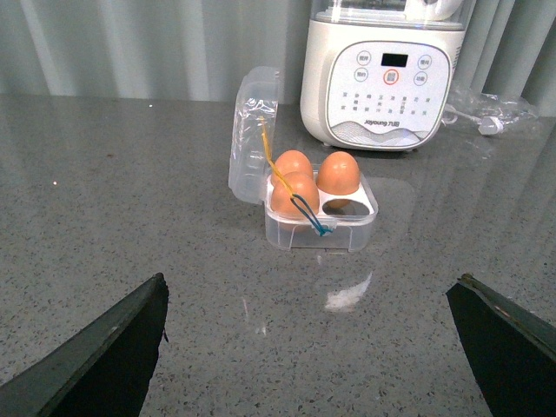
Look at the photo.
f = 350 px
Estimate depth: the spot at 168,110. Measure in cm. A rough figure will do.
66 cm
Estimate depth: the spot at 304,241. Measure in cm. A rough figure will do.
31 cm
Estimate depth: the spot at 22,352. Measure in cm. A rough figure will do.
21 cm
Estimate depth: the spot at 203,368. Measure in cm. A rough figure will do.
21 cm
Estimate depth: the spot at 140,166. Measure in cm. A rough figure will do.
44 cm
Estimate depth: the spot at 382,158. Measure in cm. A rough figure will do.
50 cm
